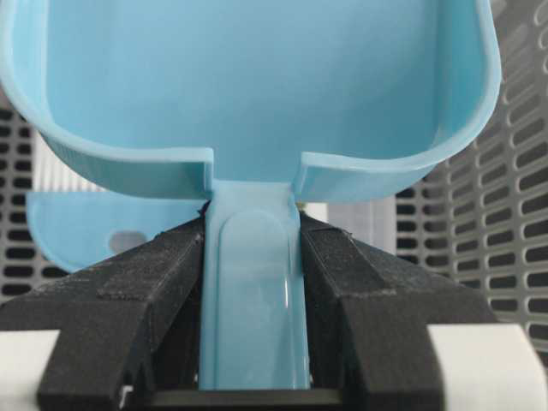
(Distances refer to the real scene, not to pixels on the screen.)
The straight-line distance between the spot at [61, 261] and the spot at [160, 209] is 6.8 cm.
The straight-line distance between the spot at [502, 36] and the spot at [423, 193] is 12.7 cm.
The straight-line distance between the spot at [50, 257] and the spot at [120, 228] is 4.5 cm.
